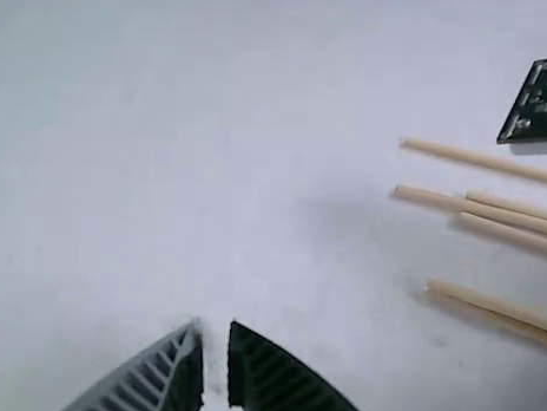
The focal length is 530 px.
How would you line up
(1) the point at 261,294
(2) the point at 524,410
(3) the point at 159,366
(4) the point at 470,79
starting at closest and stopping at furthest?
(3) the point at 159,366
(2) the point at 524,410
(1) the point at 261,294
(4) the point at 470,79

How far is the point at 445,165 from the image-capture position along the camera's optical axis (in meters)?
0.294

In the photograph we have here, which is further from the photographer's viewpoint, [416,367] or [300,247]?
[300,247]

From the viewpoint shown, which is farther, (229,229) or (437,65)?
(437,65)

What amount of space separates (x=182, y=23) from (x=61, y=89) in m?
0.108

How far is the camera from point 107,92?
1.207ft

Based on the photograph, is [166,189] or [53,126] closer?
[166,189]

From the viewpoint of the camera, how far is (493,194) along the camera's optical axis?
0.915 ft

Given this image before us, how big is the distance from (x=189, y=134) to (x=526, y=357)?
0.217 m

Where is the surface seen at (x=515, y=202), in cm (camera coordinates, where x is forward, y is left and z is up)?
(27.2, -11.8, 0.1)

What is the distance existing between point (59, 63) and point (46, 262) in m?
0.189

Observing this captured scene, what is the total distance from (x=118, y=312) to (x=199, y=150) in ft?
0.375

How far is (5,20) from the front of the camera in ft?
1.474

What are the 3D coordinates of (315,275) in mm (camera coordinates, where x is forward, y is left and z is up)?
(255, -20, -34)

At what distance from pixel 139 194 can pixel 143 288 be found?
0.066 metres

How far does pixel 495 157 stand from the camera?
11.61 inches

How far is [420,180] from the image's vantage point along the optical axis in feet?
0.950

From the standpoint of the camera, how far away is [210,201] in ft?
0.958

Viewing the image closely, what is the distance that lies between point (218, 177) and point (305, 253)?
2.89 inches

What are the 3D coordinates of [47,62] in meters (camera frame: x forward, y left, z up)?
(0.400, 0.171, 0.109)

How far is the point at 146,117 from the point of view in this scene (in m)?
0.346

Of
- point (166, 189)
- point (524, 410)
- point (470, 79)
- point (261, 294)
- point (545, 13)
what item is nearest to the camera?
point (524, 410)

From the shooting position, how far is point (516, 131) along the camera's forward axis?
0.190 m
